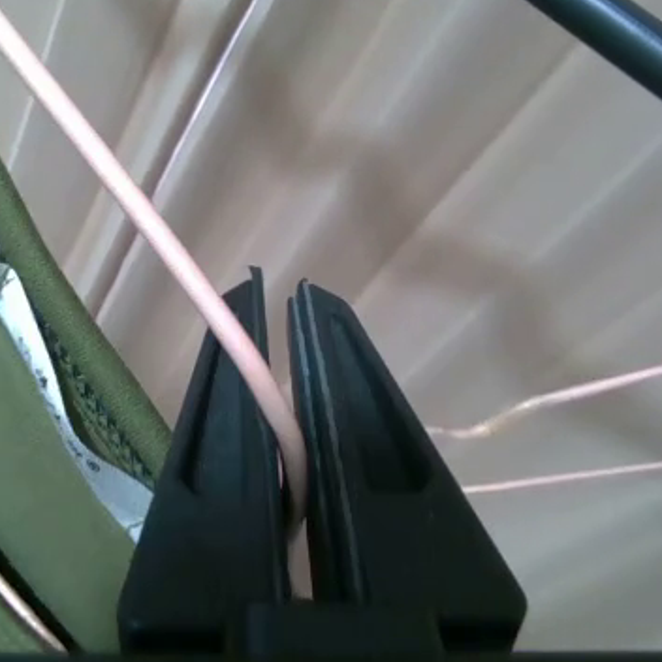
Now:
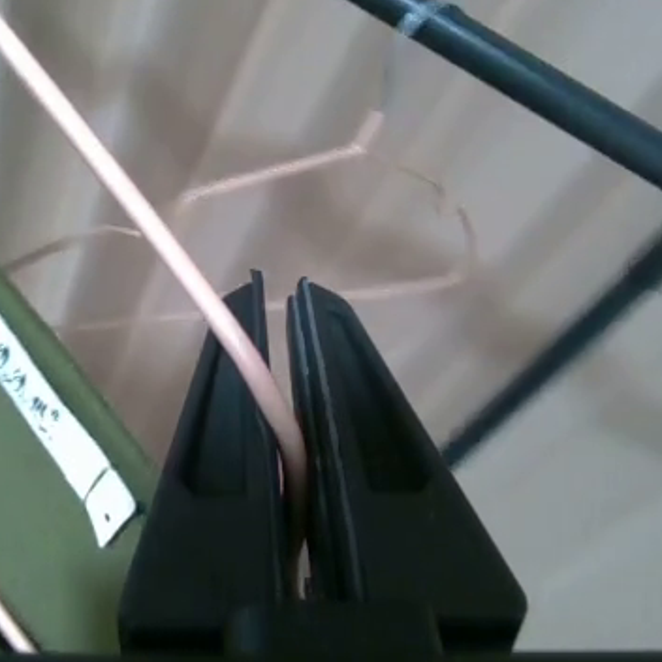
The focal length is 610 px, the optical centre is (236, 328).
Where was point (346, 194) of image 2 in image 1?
[565, 323]
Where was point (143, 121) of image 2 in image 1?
[350, 202]
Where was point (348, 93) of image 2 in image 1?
[602, 219]
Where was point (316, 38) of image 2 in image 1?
[581, 155]
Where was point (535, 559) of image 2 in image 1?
out of view
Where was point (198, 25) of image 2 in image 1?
[443, 118]
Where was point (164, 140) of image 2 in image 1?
[367, 226]
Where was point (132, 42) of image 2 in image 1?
[362, 122]
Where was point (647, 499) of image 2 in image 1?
out of view
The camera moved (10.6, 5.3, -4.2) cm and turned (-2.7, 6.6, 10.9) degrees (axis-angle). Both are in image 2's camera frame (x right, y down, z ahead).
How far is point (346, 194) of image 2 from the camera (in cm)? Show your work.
Same point in image 1: (565, 323)
Lens distortion: small
Corrected for the turn = (565, 323) rotated by (2.7, -6.6, -10.9) degrees = (472, 243)
Parallax in x = 472 - 346 = 126 px
Pixels from centre = 472 - 236 = 236 px
Depth = (focal length * move right - pixels from centre * move ahead) / parallax = (610 * 10.6 - 236 * (-4.2)) / 126 = (6466 - (-991.2)) / 126 = 7457.2 / 126 = 59.2 cm
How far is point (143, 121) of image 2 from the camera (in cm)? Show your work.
Same point in image 1: (350, 202)
Lens distortion: small
Corrected for the turn = (350, 202) rotated by (2.7, -6.6, -10.9) degrees = (251, 161)
Parallax in x = 251 - 143 = 108 px
Pixels from centre = 251 - 236 = 15 px
Depth = (focal length * move right - pixels from centre * move ahead) / parallax = (610 * 10.6 - 15 * (-4.2)) / 108 = (6466 - (-63)) / 108 = 6529 / 108 = 60.5 cm
